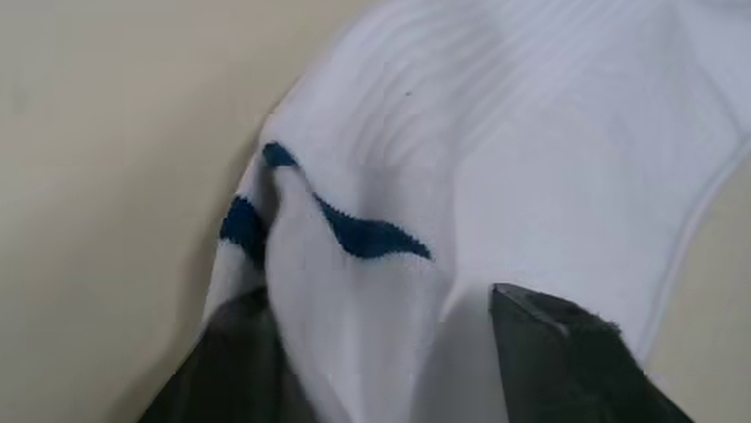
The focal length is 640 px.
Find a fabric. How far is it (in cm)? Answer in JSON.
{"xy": [532, 121], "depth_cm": 13.5}
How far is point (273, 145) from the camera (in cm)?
10.2
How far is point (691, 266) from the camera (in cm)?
13.9
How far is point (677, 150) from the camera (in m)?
0.148
